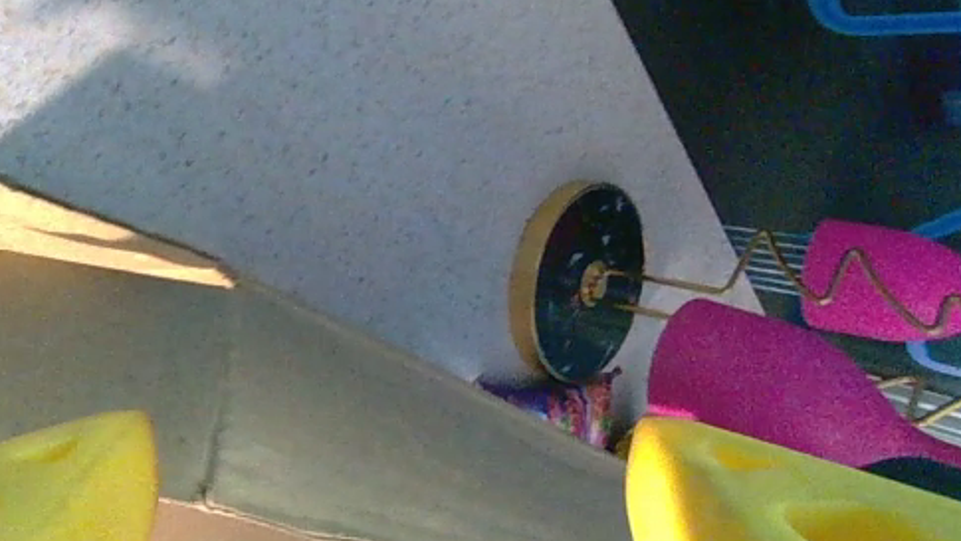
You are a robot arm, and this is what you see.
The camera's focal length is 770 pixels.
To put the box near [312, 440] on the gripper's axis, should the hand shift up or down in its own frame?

Down

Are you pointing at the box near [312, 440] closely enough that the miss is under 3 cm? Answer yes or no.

No

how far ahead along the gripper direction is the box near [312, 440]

Approx. 4.9 cm

